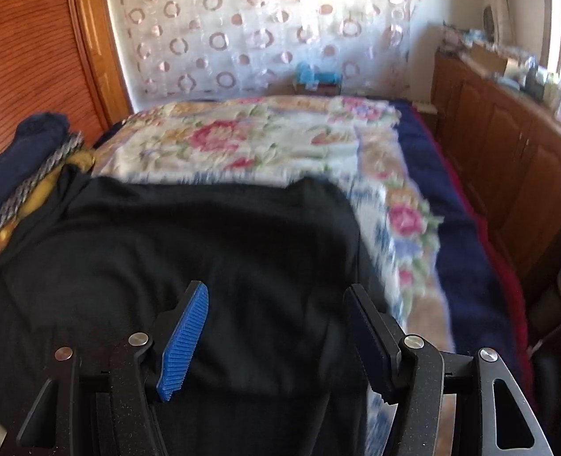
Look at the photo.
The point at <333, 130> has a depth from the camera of 99.8 centimeters.
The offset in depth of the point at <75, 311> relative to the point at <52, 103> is -53.9 centimeters.
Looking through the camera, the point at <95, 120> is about 105.8 centimeters away.
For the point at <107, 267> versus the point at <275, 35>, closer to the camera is the point at <107, 267>.
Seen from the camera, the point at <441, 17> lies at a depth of 122.7 centimeters.
